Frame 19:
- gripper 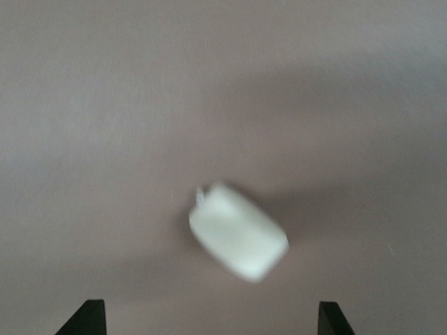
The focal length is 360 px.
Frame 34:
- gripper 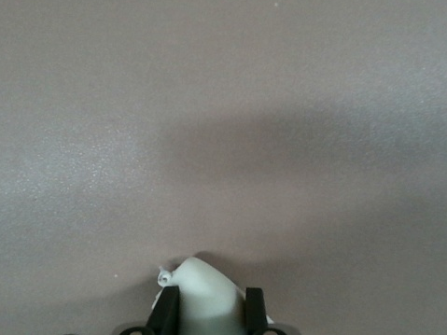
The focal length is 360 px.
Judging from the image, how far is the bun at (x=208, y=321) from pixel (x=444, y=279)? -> around 12.3 cm
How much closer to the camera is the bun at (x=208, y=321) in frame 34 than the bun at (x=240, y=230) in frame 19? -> 8.6 cm
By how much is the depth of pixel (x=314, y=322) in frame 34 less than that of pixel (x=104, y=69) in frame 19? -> 6.7 cm
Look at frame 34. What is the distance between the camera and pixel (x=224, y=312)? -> around 14.6 cm
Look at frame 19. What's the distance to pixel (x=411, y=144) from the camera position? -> around 25.2 cm
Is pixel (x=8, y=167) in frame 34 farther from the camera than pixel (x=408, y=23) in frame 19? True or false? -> false
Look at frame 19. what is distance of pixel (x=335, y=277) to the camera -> around 26.8 cm
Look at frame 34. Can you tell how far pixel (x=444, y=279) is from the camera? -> around 17.7 cm
